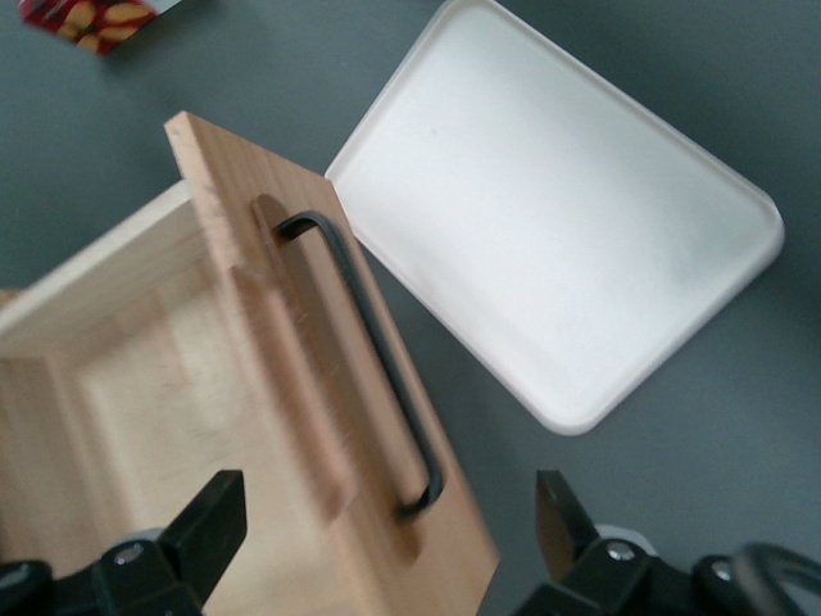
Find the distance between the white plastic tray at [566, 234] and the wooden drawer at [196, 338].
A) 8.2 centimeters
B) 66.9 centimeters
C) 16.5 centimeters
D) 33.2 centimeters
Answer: D)
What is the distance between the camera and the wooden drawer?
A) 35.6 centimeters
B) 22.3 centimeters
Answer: A)
